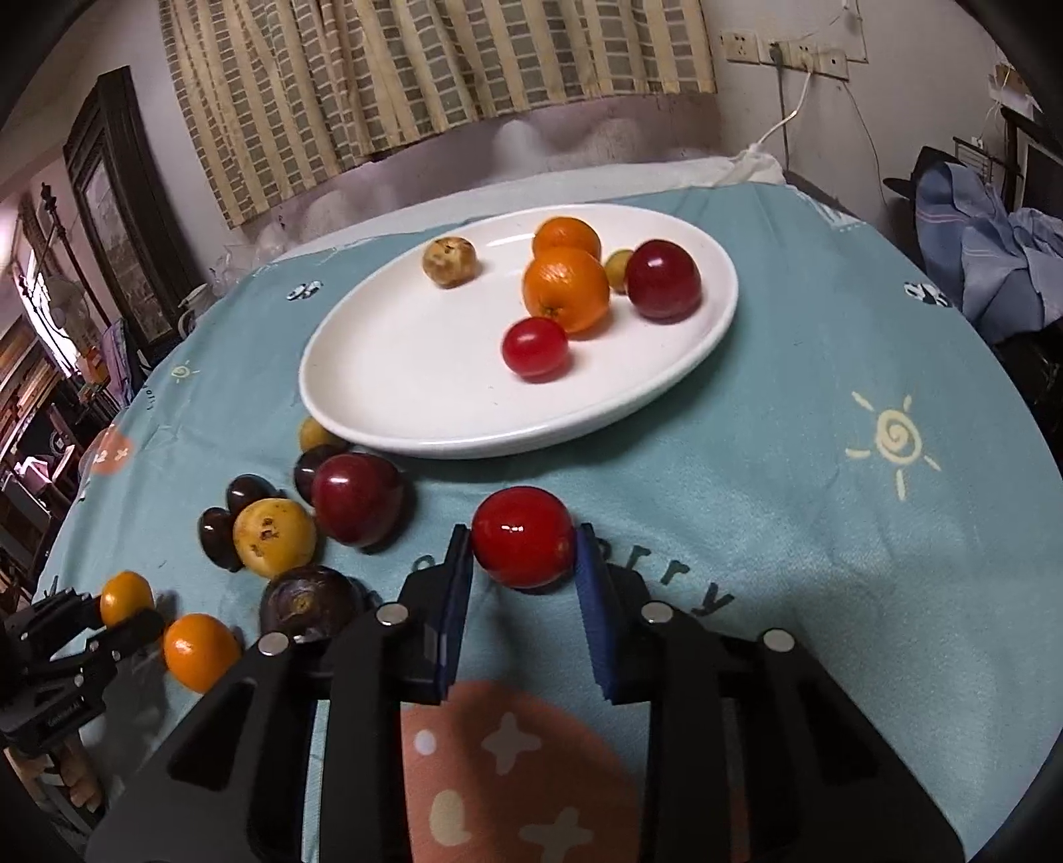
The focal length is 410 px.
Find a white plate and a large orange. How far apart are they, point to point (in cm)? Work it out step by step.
White plate: at (404, 370), depth: about 23.3 cm
Large orange: at (566, 286), depth: about 18.7 cm
Gap in the image plane: about 9.7 cm
Depth gap = 23.3 - 18.7 = 4.6 cm
Total distance = sqrt(gap in the image plane^2 + depth gap^2) = sqrt(9.7^2 + 4.6^2) = 10.7 cm
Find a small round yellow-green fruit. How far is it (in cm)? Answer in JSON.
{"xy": [274, 534], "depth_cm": 14.1}
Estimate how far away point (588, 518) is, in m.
0.141
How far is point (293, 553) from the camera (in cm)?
14.5
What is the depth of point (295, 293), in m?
0.406
